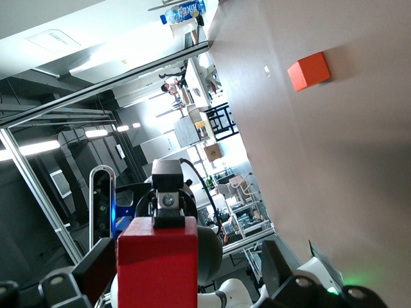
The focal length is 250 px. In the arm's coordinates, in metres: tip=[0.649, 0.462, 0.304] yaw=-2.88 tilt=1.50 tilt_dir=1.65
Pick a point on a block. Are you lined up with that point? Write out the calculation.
Block: pixel (156, 269)
Going straight down, the gripper lands at: (191, 245)
Error right in the picture ≈ 0.007 m (as if seen from straight overhead; perspective puts the point's pixel left of the landing spot)
Error up in the picture ≈ -0.004 m
Picture right, in the arm's axes = (cos(yaw), sin(yaw)) = (cos(-2.88), sin(-2.88)) = (-0.966, -0.259)
Picture up, in the arm's axes = (-sin(yaw), cos(yaw)) = (0.259, -0.966)
Move = error right × picture right + error up × picture up = 0.007 × (-0.966, -0.259) + (-0.004) × (0.259, -0.966) = (-0.008, 0.002) m
New position = tip + move = (0.649, 0.462) + (-0.008, 0.002) = (0.641, 0.464) m
Length of the move = √((-0.008)² + 0.002²) = 0.008 m
Lined up (within 0.02 m)? 0.008 < 0.02, so yes
